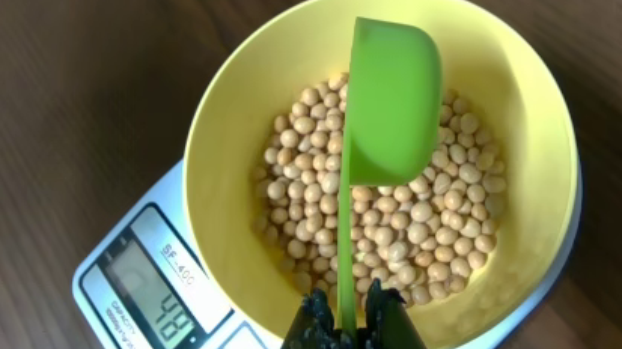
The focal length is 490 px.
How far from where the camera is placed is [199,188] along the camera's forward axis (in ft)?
0.53

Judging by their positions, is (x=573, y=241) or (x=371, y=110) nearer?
(x=371, y=110)

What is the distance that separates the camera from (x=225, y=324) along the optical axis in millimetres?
207

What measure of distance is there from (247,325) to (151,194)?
0.254ft

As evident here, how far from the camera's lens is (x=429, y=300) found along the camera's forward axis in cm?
16.8

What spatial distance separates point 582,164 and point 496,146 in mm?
64

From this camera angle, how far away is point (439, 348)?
0.415 ft

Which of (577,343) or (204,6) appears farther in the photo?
(204,6)

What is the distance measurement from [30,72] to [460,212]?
0.27 meters

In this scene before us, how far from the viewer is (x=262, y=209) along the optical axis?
0.613 feet

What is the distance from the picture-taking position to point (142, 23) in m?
0.29

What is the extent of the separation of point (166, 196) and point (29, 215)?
0.10m

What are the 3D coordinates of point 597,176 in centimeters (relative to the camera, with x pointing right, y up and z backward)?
(12.4, -0.1, -20.5)

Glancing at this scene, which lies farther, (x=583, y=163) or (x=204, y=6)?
(x=204, y=6)

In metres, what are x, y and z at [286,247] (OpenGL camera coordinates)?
(-0.009, -0.027, -0.181)

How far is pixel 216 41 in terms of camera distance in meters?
0.28

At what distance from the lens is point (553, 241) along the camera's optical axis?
12.7 centimetres
